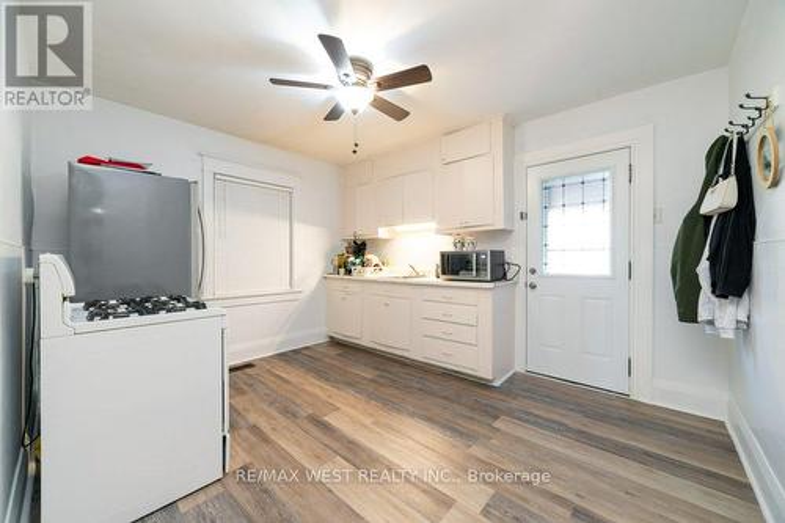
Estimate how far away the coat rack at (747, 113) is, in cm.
152.9
